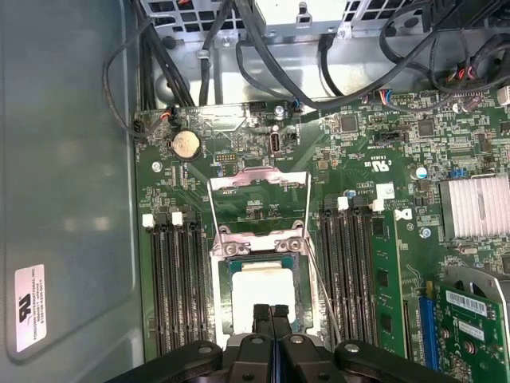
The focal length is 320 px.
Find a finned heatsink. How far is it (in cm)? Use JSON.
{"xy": [477, 206], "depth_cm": 22.2}
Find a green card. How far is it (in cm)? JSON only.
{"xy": [466, 320], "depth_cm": 18.3}
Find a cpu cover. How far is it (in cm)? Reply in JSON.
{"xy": [259, 179], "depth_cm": 23.5}
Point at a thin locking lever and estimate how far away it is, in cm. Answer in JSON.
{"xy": [329, 306], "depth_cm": 22.5}
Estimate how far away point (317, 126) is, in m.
0.24
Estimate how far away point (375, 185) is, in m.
0.23
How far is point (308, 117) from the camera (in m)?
0.24
